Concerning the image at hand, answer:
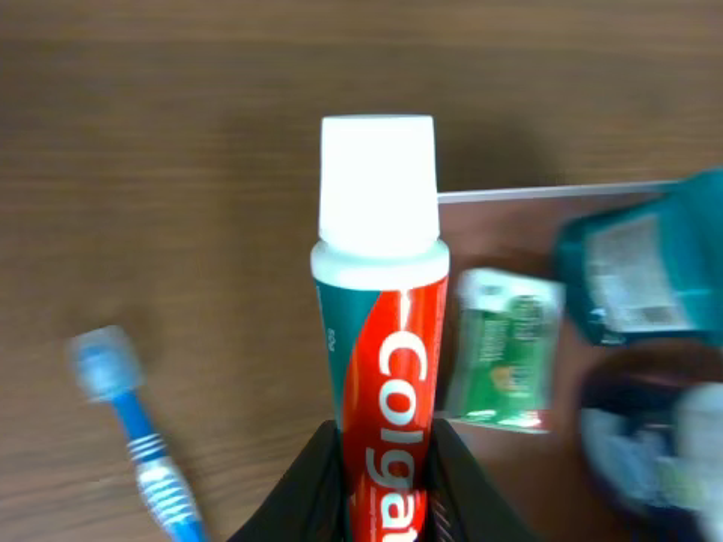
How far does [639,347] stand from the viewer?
0.31m

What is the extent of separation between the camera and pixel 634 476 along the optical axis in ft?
0.80

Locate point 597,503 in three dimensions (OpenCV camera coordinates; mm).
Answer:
(147, 145, 294)

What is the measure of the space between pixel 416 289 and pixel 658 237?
0.20 m

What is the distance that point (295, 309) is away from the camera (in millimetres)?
287

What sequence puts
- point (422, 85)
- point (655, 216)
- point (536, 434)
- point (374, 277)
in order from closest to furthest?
point (374, 277), point (655, 216), point (536, 434), point (422, 85)

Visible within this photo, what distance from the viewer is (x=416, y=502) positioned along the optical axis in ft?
0.26

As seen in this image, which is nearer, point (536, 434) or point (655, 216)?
point (655, 216)

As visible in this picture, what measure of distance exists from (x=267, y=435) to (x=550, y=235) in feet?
0.71

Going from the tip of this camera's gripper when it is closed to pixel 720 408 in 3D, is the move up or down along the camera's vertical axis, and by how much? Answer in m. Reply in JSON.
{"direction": "down", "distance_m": 0.027}

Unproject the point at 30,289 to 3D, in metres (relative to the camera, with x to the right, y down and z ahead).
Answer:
(-0.176, 0.010, 0.270)

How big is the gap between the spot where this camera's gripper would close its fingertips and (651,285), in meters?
0.19

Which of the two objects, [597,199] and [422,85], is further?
[422,85]

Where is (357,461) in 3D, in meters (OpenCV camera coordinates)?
(-0.001, 0.030, 0.077)

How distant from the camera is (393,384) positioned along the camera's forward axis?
0.07 m

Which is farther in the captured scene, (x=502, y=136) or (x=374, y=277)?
(x=502, y=136)

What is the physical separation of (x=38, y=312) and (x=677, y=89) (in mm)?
446

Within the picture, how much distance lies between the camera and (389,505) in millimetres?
78

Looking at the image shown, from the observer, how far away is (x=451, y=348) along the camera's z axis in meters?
0.29

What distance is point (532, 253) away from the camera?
1.028ft

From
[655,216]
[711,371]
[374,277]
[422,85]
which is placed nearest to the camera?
[374,277]

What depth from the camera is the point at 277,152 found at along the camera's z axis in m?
0.30

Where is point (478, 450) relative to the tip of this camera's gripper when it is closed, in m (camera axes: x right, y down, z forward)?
(0.066, 0.074, 0.194)

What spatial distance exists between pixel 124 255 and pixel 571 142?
29.4cm

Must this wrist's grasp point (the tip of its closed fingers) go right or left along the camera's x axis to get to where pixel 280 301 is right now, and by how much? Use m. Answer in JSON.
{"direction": "left", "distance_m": 0.051}

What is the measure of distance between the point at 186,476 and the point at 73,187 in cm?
17.1

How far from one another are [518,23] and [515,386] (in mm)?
253
